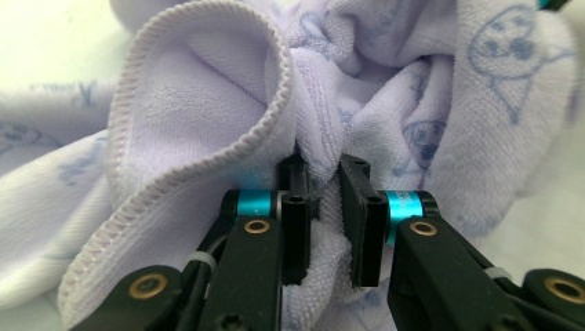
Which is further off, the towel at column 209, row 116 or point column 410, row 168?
point column 410, row 168
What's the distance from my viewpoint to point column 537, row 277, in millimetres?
58 mm
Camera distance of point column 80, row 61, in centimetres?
19.1 cm
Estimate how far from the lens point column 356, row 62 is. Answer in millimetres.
171 mm
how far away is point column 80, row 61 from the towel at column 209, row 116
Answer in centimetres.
15.1 cm
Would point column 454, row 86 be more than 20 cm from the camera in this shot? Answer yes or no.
no
